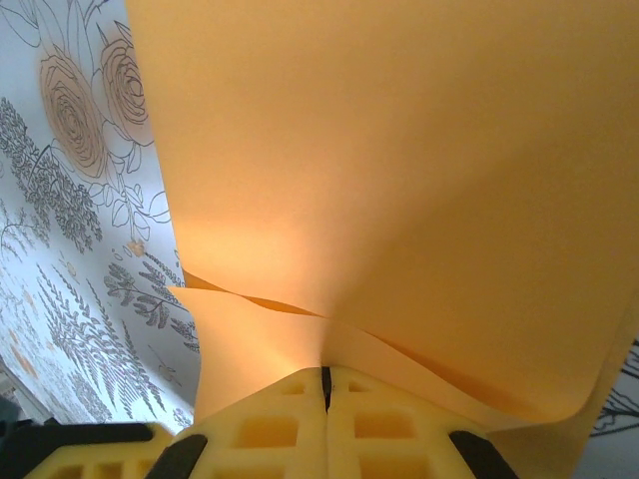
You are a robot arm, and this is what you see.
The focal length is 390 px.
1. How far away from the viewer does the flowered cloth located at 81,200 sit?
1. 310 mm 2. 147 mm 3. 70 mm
2.
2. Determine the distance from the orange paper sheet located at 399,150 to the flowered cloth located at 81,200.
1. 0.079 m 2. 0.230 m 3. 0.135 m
3.
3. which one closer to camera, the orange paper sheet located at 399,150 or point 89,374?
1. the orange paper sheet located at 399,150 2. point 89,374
1.
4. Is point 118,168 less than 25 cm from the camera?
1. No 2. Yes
2.
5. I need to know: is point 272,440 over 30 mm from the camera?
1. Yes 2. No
1.
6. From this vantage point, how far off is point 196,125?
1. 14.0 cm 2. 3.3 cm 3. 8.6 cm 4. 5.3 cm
3.
